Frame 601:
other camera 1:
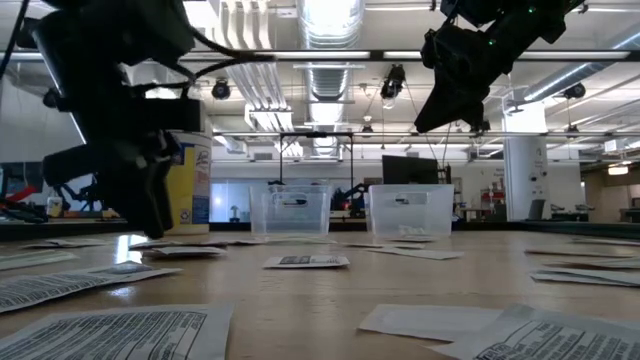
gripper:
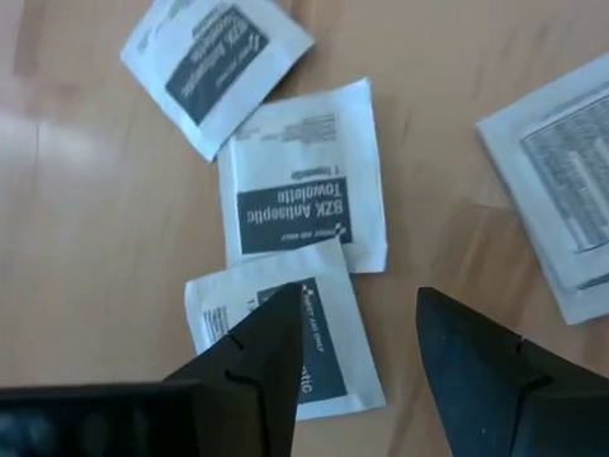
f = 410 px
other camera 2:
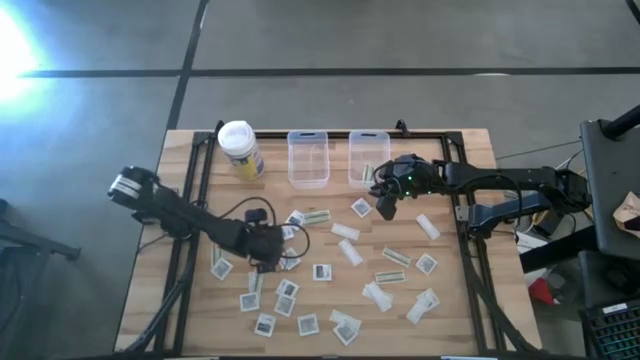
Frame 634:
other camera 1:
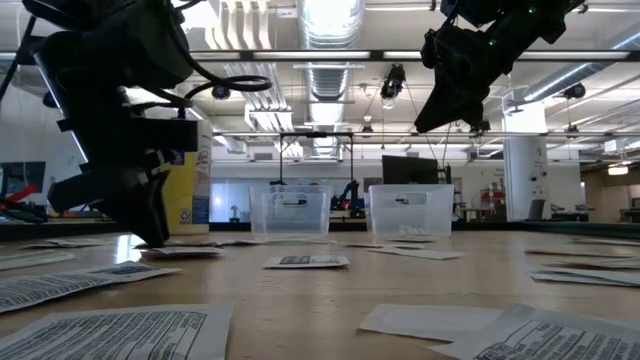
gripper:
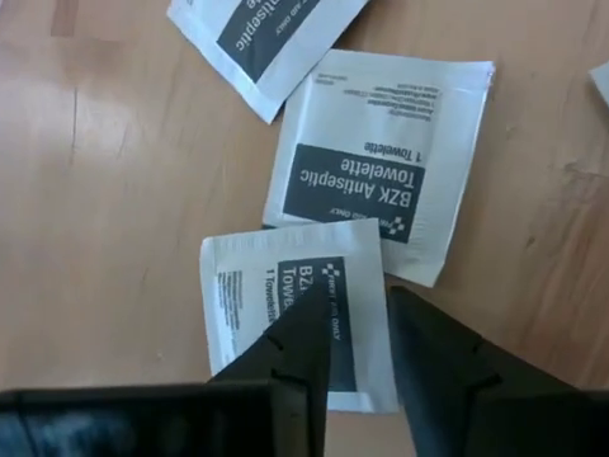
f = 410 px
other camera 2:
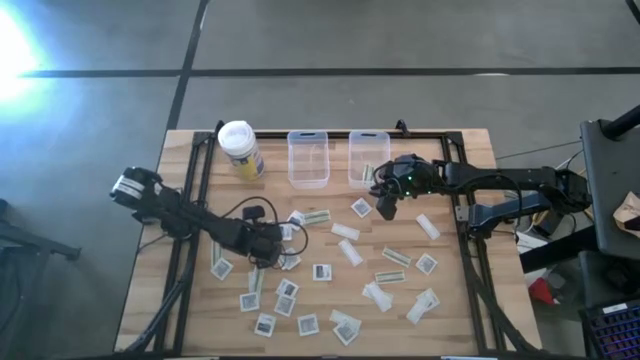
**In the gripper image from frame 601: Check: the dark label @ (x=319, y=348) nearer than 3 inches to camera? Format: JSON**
{"estimate": false}

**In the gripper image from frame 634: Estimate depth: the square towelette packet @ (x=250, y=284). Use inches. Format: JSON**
{"estimate_in": 4.1}

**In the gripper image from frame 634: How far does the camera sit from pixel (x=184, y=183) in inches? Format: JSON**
{"estimate_in": 4.8}

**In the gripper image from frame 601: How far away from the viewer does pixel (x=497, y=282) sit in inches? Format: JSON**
{"estimate_in": 4.4}

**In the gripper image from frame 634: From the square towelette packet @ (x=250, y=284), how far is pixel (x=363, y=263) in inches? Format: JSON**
{"estimate_in": 1.2}

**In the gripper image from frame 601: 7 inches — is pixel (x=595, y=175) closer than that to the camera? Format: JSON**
{"estimate": true}

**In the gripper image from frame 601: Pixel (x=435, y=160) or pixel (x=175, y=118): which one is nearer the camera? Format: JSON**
{"estimate": "pixel (x=435, y=160)"}

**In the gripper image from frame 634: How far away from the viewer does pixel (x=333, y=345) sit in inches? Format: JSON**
{"estimate_in": 3.8}

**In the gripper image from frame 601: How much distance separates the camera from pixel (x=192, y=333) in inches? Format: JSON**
{"estimate_in": 5.5}

